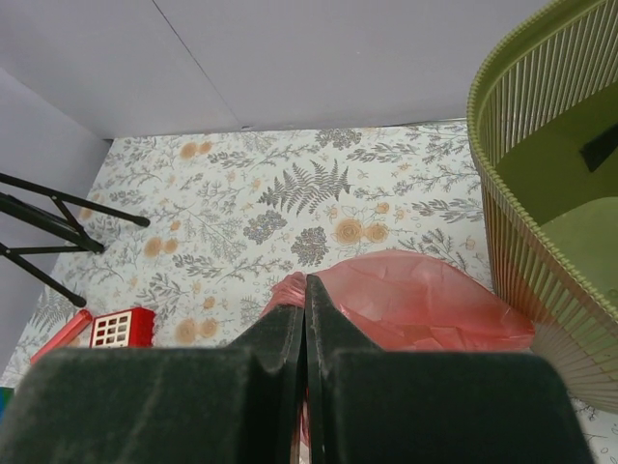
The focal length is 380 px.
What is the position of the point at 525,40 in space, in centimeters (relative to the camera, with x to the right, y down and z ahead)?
(12.5, -11.3, 21.6)

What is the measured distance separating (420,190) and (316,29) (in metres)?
0.25

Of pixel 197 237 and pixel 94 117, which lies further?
pixel 94 117

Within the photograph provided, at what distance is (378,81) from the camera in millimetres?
538

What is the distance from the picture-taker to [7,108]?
2.319ft

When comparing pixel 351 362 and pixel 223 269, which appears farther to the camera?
pixel 223 269

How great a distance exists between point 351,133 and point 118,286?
1.575 ft

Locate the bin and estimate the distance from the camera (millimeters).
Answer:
(541, 184), 360 millimeters

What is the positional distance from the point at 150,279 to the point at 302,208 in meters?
0.29

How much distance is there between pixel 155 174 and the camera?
749mm

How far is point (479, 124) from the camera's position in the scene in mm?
216

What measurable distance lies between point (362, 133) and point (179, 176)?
0.36 meters

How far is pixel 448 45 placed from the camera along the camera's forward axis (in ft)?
1.52

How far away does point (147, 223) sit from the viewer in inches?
27.43

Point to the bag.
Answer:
(425, 304)

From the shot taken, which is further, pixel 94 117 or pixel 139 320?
pixel 94 117

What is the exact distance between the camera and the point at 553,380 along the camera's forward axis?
0.03 meters

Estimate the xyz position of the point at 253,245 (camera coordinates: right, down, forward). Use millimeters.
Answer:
(-87, 14, 593)

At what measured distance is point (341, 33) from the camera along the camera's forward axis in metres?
0.48
